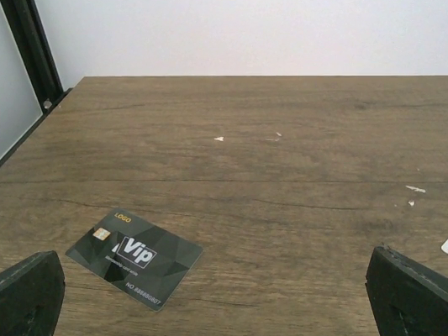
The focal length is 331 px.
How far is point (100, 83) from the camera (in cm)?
48.3
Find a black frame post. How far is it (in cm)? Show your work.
Location: (20, 23)
Edges: (12, 31), (39, 21)
Span in pixels = sqrt((39 - 12)^2 + (31 - 21)^2) = 29 px
True span: about 4.0 cm
Distance from the camera = focal length * true span / span in pixels = 331 * 4.0 / 29 = 45.7 cm
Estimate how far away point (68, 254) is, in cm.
23.6
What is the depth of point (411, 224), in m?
0.247
